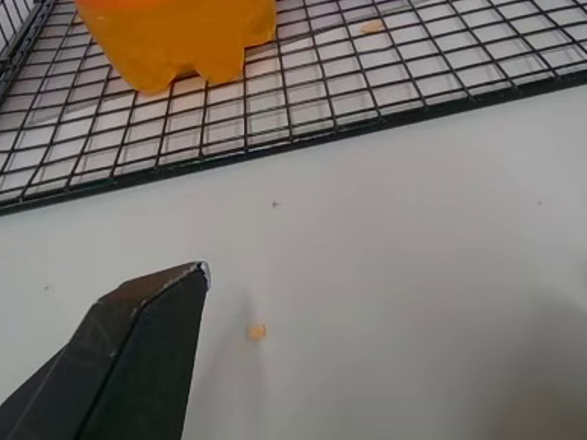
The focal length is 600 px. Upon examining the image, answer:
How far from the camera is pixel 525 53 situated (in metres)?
0.176

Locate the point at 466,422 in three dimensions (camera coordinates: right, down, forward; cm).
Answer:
(2.9, 3.4, 9.6)

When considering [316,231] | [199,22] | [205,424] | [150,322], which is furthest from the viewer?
[199,22]

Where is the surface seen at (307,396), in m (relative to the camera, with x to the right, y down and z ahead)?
(0.002, 0.032, 0.108)

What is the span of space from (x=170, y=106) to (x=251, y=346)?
0.350 feet

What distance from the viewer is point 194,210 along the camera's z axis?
0.524 feet

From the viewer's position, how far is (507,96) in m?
0.162

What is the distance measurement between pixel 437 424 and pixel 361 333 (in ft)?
0.082

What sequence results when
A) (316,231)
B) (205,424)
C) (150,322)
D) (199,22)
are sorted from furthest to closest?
(199,22) → (316,231) → (205,424) → (150,322)

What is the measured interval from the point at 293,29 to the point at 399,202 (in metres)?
0.110

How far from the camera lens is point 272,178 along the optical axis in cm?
16.2

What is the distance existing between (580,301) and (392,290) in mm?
37

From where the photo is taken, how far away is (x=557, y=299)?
10.8 centimetres

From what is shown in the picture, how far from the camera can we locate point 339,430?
0.334 feet

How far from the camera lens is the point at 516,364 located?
10.1 cm

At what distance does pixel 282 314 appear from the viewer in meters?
0.124

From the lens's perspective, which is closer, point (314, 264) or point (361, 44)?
point (314, 264)

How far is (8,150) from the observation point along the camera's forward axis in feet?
0.665

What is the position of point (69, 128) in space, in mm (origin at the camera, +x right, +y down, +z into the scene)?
(-74, -30, 208)

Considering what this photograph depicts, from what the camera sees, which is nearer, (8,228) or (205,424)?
(205,424)

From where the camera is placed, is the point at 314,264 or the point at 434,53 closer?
the point at 314,264

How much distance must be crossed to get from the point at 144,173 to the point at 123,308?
9.8cm

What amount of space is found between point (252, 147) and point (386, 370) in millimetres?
83
